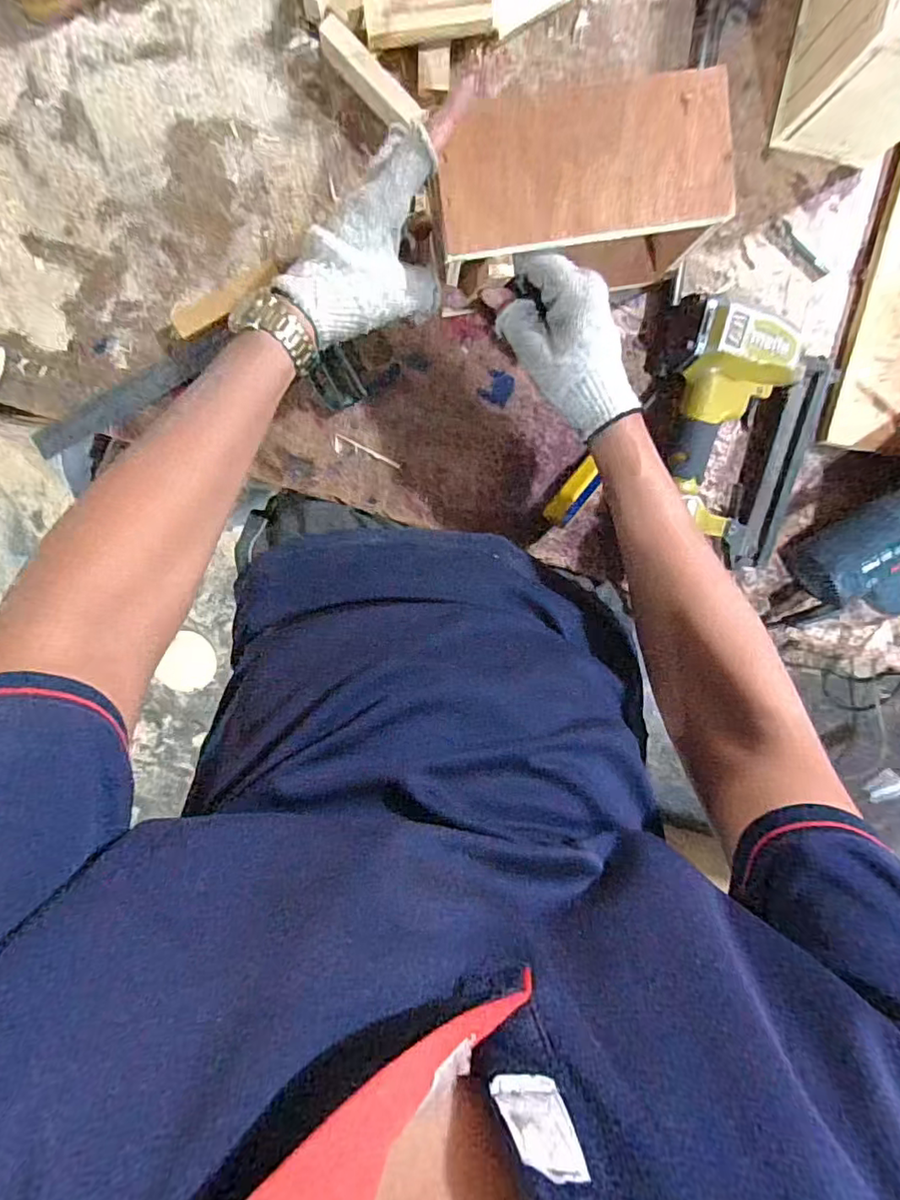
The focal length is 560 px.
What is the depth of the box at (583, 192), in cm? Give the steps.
Edge pixels: (435, 181), (734, 181)
Physical size ≈ 22.4 cm
Size in pixels = 734 - 435 = 299 px
Depth = focal length * physical size / size in pixels = 560 * 22.4 / 299 = 42.0 cm
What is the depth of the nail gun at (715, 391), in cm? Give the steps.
Edge pixels: (737, 301), (737, 568)
Physical size ≈ 23.0 cm
Size in pixels = 568 - 301 = 267 px
Depth = focal length * physical size / size in pixels = 560 * 23.0 / 267 = 48.2 cm
